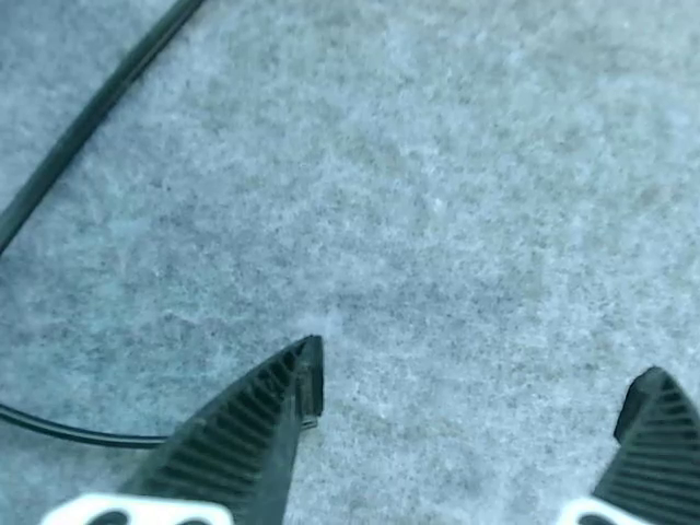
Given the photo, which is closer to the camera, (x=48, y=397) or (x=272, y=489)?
(x=272, y=489)

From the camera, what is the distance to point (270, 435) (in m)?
0.095

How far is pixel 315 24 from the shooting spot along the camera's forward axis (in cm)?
14.6

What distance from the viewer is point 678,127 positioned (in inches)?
6.00

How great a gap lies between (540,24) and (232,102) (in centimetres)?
9.6

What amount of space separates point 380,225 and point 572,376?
0.070m

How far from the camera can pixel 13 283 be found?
0.132 metres

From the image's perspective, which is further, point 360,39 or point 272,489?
point 360,39

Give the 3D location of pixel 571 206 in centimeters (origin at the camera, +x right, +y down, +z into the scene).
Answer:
(6.2, -1.7, 14.7)

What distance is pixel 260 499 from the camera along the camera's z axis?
84 millimetres

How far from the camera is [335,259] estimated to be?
0.139 metres

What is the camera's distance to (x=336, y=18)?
146mm

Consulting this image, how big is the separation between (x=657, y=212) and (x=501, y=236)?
49 millimetres

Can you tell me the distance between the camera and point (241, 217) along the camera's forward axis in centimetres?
13.8

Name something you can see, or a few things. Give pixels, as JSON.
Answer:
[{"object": "black cable", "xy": [86, 119]}]

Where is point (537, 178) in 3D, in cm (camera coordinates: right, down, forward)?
(5.2, -2.5, 14.7)

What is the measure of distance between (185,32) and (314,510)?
0.138 metres
